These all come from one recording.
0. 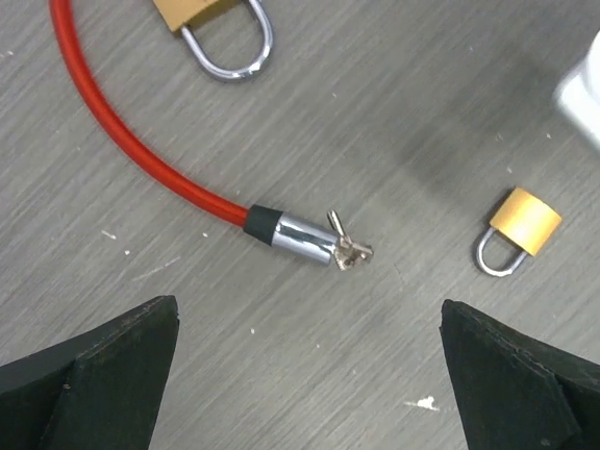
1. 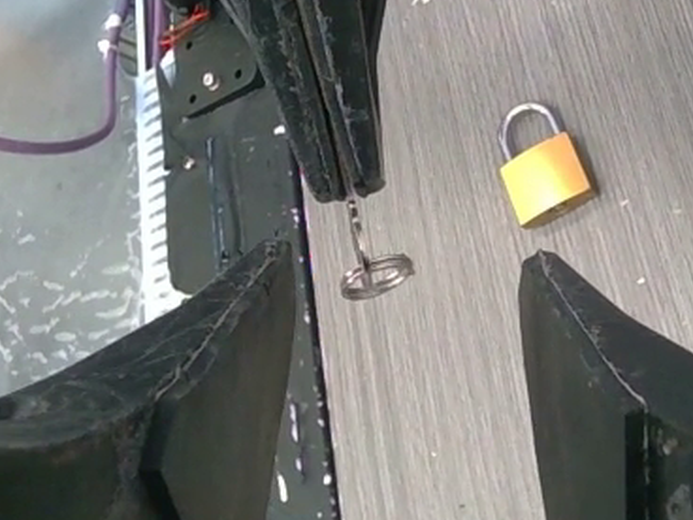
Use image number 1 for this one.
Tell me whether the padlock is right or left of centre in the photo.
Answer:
right
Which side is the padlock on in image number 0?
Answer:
right
